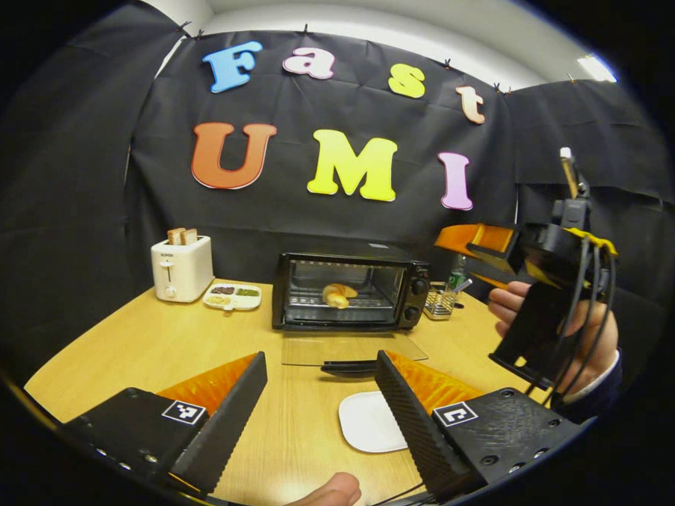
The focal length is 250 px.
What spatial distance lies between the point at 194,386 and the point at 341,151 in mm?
895

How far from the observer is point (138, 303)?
1.414 ft

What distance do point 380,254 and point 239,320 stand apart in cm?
35.0

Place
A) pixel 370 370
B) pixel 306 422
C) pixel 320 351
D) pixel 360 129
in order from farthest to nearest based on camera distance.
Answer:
pixel 360 129, pixel 320 351, pixel 370 370, pixel 306 422

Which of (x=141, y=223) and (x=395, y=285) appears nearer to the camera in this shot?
(x=395, y=285)

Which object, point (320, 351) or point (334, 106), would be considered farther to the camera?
point (334, 106)

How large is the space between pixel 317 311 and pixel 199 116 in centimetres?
86.6

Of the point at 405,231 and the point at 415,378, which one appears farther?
the point at 405,231

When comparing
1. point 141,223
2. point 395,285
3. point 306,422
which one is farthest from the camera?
point 141,223

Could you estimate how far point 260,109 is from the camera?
2.346ft

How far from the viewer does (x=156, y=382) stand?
0.736ft

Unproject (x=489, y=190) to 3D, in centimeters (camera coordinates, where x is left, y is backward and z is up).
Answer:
(-70.4, -92.9, 32.5)

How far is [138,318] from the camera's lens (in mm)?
370

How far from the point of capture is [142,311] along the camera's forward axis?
403 mm

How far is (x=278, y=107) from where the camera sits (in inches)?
28.83

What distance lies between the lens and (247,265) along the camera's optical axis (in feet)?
2.626

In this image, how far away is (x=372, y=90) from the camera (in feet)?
2.625

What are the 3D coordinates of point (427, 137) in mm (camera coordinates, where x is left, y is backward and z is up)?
(-392, -879, 560)

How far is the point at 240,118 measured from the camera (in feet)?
2.308

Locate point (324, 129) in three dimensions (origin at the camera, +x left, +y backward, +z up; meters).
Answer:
(0.044, -0.793, 0.519)

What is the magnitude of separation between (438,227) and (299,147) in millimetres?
645

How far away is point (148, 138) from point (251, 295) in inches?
29.68

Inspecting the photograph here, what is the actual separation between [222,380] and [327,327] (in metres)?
0.398
